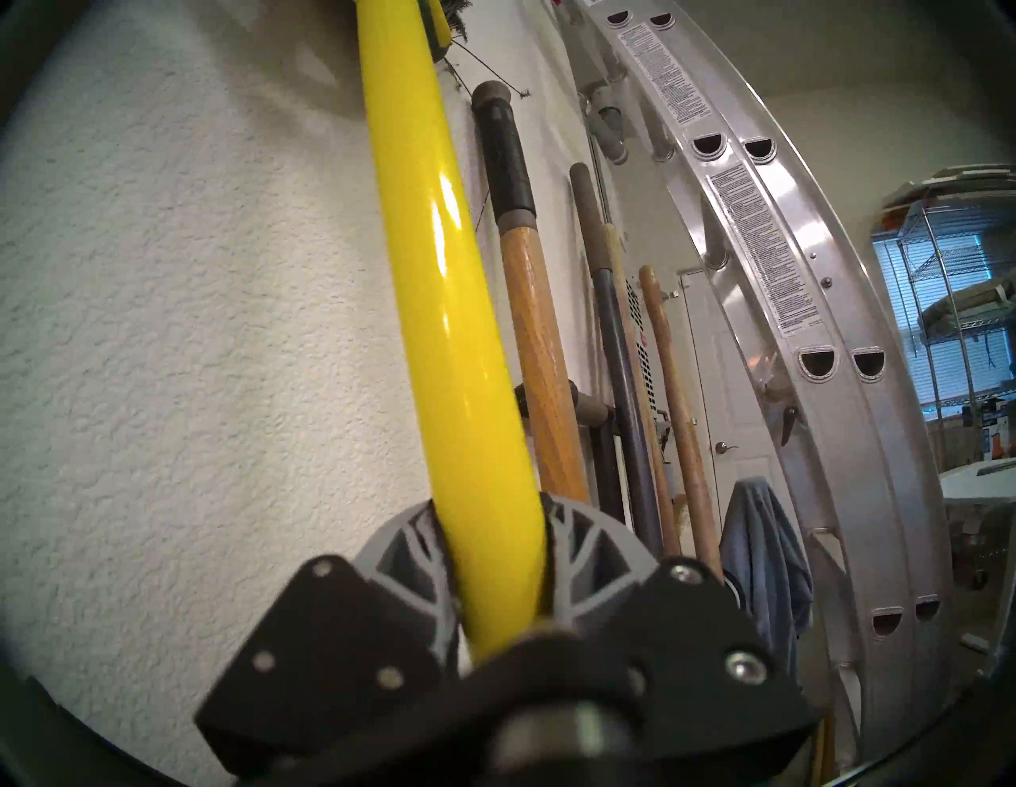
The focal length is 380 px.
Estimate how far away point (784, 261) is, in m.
0.404
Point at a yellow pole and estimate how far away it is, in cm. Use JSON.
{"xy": [485, 493], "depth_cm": 9.7}
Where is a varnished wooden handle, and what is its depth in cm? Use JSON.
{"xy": [537, 337], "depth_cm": 29.3}
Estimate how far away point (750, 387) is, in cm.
245.9
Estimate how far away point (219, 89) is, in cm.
13.8
